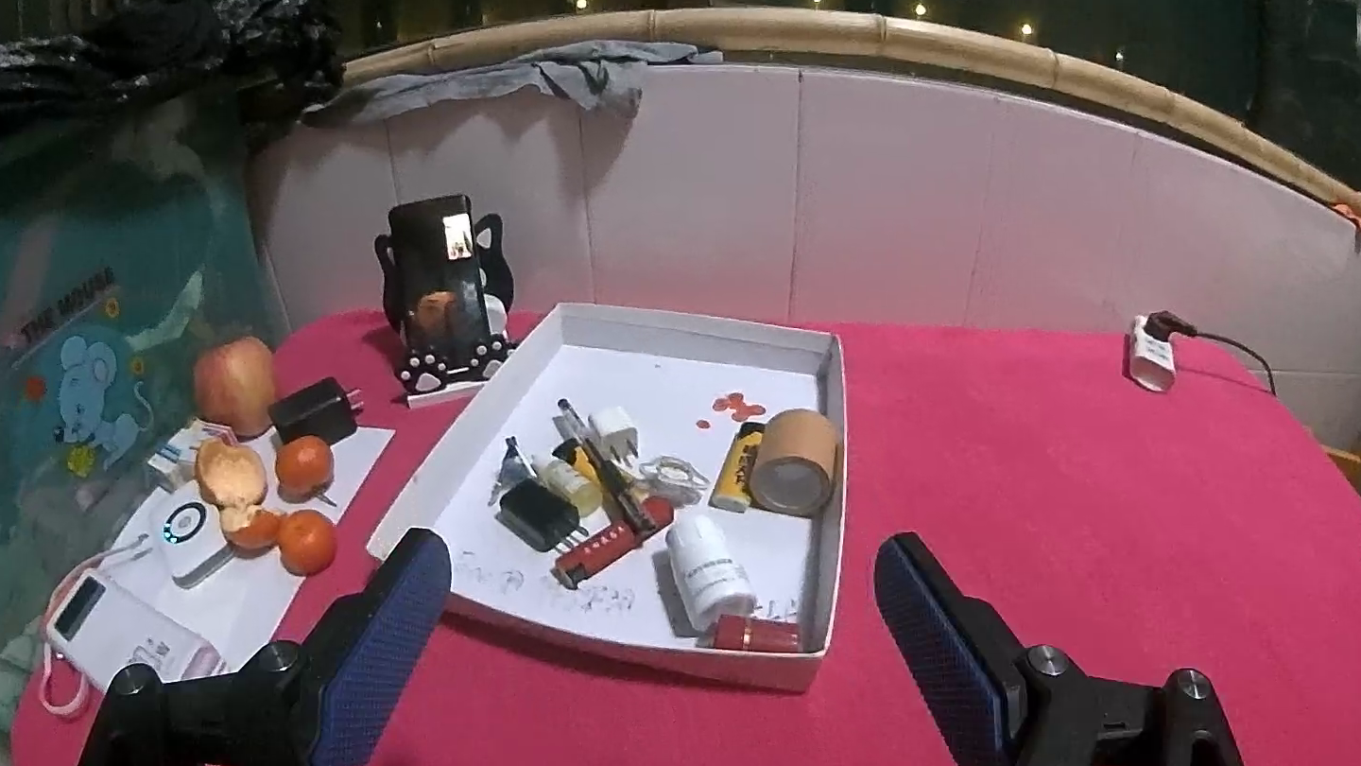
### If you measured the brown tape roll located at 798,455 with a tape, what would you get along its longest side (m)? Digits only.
0.067

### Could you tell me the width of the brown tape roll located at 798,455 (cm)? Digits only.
4.7

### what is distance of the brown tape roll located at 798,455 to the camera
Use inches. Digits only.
13.2

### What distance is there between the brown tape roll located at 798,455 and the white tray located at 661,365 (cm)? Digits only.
20.0

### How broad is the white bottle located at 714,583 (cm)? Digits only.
3.2

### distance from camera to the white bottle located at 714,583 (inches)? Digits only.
10.9

